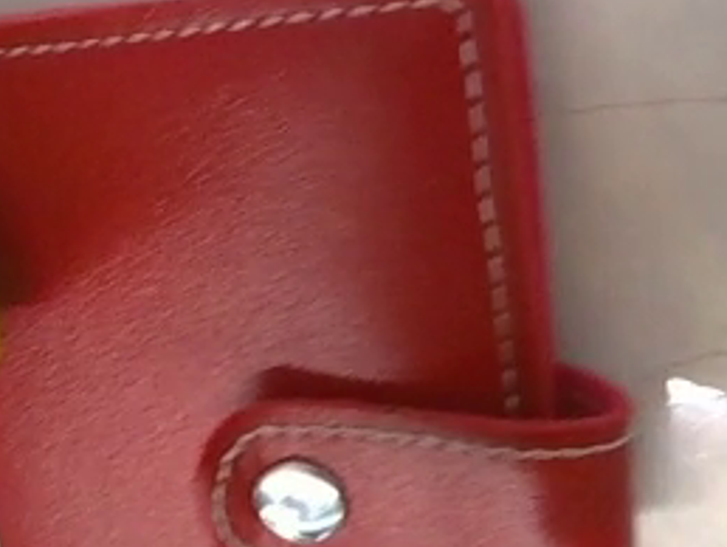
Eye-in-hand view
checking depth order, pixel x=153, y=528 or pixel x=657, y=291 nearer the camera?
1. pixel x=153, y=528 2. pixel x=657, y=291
2.

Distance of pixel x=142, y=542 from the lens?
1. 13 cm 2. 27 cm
1.

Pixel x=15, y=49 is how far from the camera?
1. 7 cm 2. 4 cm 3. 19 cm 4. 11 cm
4.

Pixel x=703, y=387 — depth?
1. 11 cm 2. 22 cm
1.

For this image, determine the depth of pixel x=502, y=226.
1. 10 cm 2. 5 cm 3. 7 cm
1.

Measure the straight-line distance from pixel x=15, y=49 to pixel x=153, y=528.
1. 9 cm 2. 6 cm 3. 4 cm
2.

